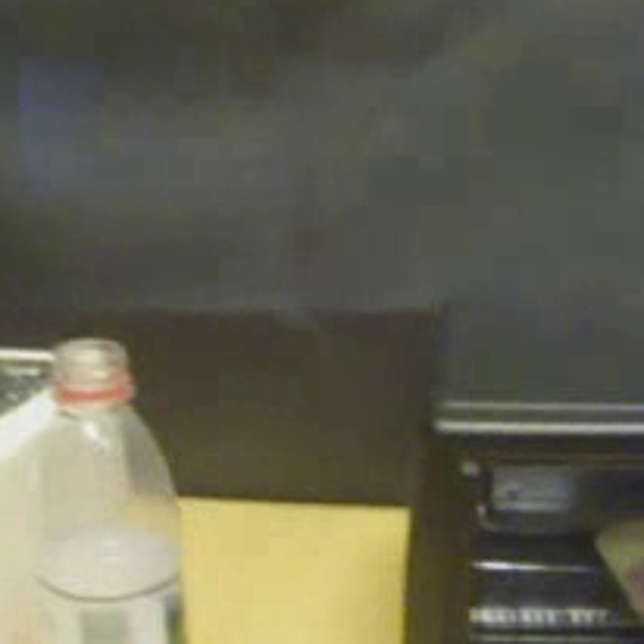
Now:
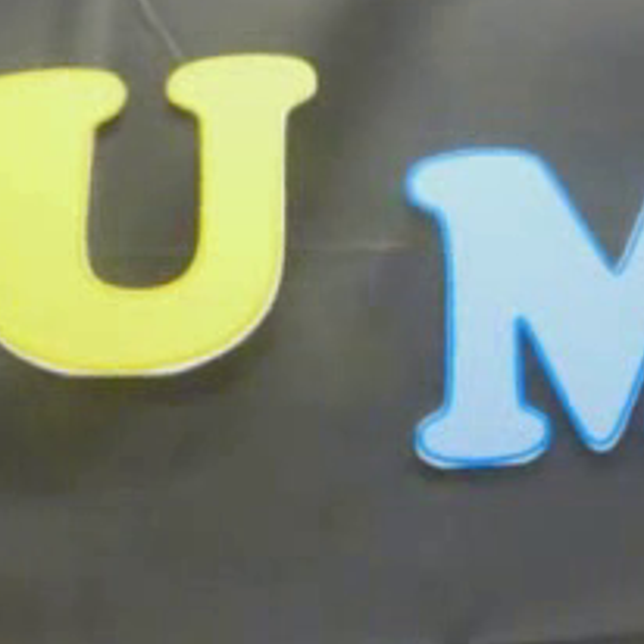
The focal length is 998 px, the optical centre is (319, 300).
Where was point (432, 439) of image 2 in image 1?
out of view
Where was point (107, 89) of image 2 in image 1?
out of view
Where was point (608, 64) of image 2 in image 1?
out of view
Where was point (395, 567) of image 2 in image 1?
out of view
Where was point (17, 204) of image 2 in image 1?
out of view
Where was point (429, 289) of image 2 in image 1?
out of view
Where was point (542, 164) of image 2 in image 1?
out of view
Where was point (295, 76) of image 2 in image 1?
out of view
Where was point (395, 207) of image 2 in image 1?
out of view
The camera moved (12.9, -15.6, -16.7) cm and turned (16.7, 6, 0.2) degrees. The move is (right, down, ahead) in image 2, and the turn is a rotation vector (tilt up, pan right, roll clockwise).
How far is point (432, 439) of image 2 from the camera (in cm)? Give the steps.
Match in image 1: out of view, so can't triangulate
Depth ≈ 88.9 cm
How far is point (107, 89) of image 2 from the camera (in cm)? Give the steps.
Match in image 1: out of view, so can't triangulate
Depth ≈ 95.6 cm
